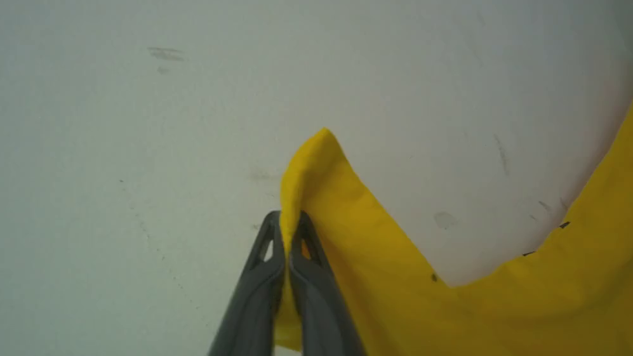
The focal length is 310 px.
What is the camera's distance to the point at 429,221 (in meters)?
0.177

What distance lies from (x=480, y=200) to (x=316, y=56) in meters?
0.126

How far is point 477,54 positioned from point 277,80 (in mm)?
119

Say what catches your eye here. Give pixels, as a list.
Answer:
- garment [527,322]

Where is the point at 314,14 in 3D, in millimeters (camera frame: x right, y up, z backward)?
(-1, 95, -182)

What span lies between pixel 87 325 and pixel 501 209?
22.8cm

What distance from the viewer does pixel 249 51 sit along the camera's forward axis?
174mm

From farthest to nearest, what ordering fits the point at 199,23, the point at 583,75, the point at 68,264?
the point at 583,75, the point at 199,23, the point at 68,264

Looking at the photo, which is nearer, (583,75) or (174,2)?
(174,2)

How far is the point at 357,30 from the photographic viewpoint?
0.596 ft

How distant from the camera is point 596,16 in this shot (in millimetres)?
220

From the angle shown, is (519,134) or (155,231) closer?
(155,231)

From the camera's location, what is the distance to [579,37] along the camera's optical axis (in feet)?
0.702

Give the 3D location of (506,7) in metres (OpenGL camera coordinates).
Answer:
(0.116, 0.105, -0.195)

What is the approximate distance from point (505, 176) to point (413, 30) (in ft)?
0.336

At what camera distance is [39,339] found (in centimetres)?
13.3

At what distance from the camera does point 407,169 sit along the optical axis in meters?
0.175

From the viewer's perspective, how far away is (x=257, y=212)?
0.511 feet
